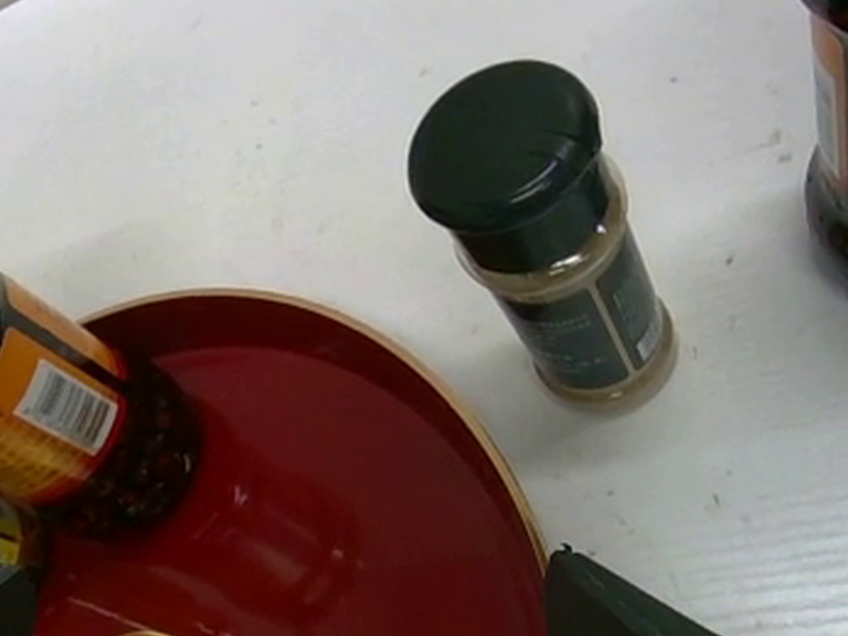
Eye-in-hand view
Prompt: How wide is the black-capped bottle, so I know how far to open the claw?
Response: 3.7 cm

